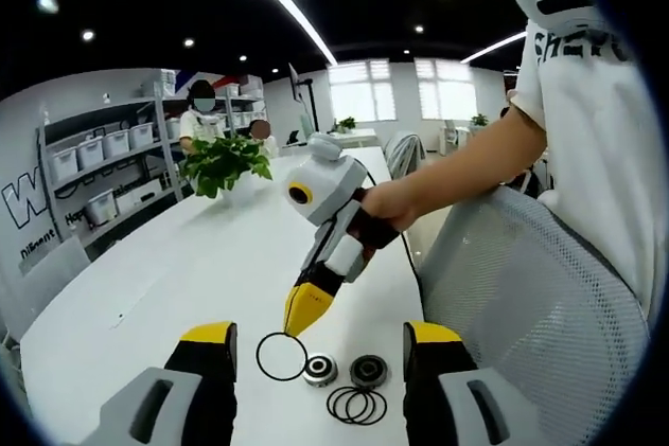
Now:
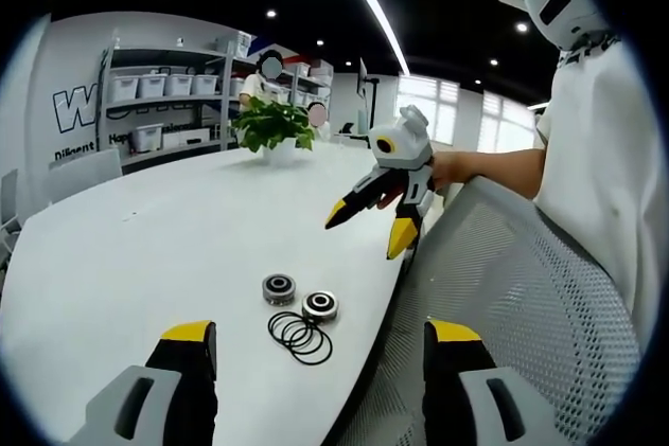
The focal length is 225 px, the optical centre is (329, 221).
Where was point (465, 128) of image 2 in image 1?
[405, 100]
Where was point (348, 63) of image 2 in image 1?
[275, 70]
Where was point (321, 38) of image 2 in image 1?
[243, 53]
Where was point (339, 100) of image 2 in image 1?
[277, 110]
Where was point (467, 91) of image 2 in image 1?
[397, 64]
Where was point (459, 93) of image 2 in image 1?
[390, 68]
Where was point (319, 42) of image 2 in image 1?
[242, 58]
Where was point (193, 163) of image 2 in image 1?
[156, 226]
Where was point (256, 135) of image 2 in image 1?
[209, 179]
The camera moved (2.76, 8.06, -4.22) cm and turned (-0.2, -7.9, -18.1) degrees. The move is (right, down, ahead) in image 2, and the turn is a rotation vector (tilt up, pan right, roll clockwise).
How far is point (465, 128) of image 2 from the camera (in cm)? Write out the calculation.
Match in image 1: (405, 100)
Lens distortion: too large to triangulate
Depth ≈ 464.0 cm
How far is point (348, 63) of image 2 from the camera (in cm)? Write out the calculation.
Match in image 1: (275, 70)
Lens distortion: too large to triangulate
Depth ≈ 472.5 cm
